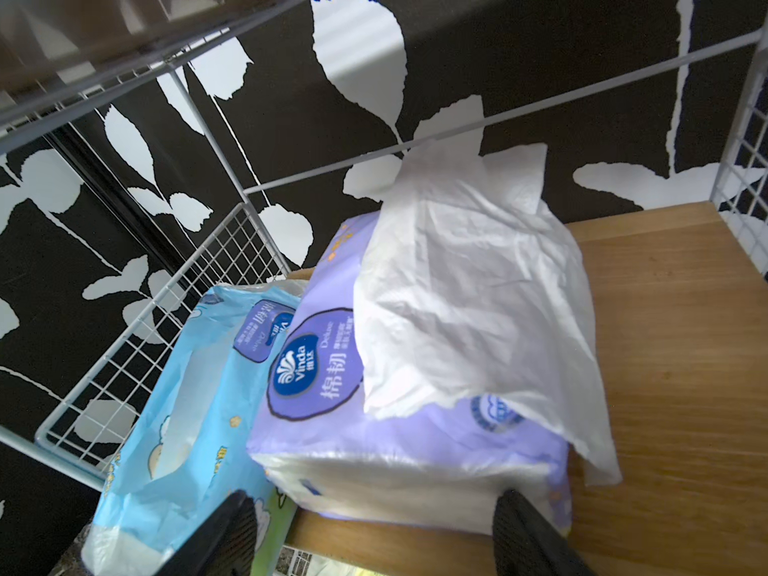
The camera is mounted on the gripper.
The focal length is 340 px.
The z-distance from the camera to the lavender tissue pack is 10 centimetres.
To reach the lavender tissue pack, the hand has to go right.
